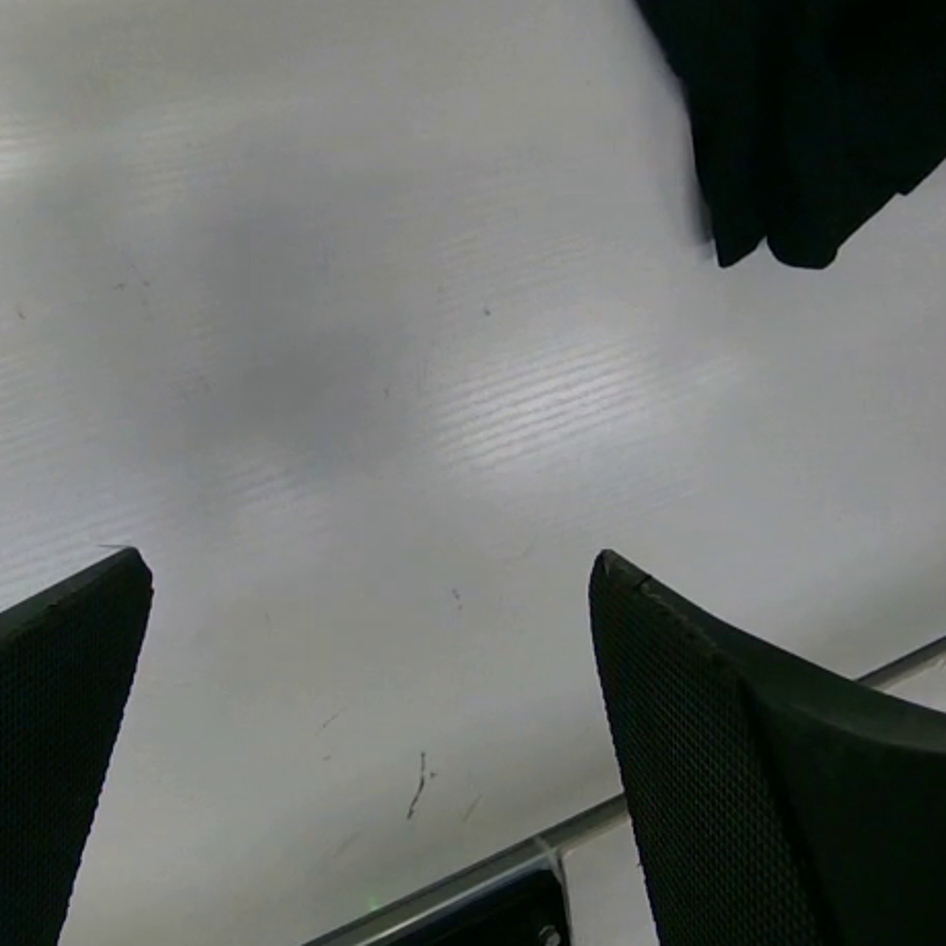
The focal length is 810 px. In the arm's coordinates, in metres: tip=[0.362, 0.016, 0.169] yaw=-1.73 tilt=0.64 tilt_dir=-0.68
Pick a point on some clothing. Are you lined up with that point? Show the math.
Clothing: pixel (833, 85)
Going straight down, the gripper lands at: (231, 381)
Offset right in the image ≈ 0.238 m
Offset up in the image ≈ 0.106 m
Image right, in the arm's axes = (cos(yaw), sin(yaw)) = (cos(-1.73), sin(-1.73)) = (-0.159, -0.987)
Image up, in the arm's axes = (-sin(yaw), cos(yaw)) = (0.987, -0.159)
Move = offset right · image right + offset up · image up = 0.238 · (-0.159, -0.987) + 0.106 · (0.987, -0.159) = (0.067, -0.252) m
Goal = tip + move = (0.362, 0.016) + (0.067, -0.252) = (0.429, -0.236) m
Distance to move = √(0.067² + (-0.252)²) = 0.261 m
Lined up (within 0.02 m)? 0.261 ≥ 0.02, so no
